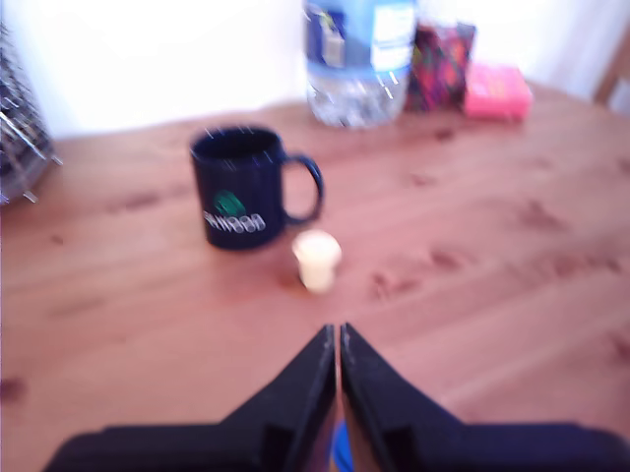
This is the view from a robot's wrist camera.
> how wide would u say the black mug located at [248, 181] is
109 mm
